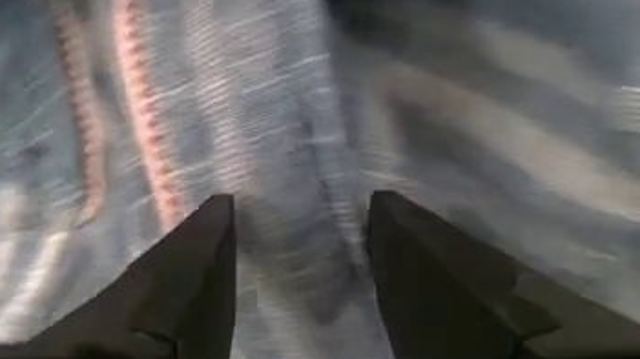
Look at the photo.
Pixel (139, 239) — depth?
About 13.9 cm.
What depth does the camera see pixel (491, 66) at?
About 14.5 cm.
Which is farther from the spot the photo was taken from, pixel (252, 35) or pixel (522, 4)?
Pixel (522, 4).
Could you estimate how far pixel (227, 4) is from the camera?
About 12.0 cm.
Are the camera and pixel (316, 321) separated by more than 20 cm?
No.
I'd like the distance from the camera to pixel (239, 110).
About 12.2 cm.
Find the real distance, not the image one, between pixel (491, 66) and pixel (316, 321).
About 7.3 cm.
